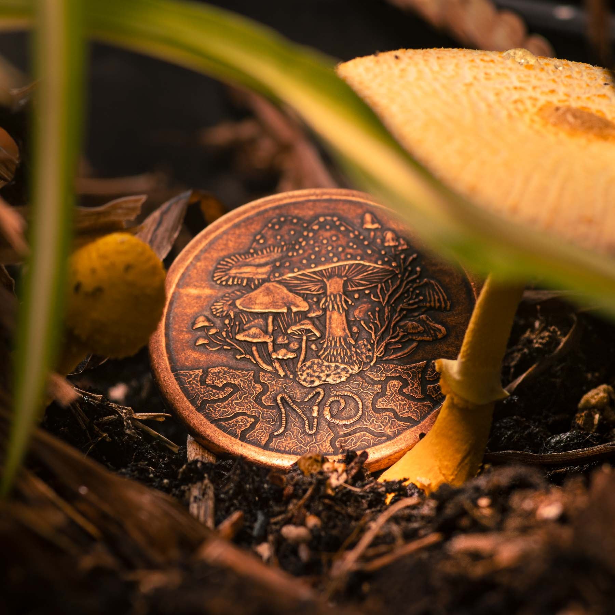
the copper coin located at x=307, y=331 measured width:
4 centimeters
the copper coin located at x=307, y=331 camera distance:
10 centimeters
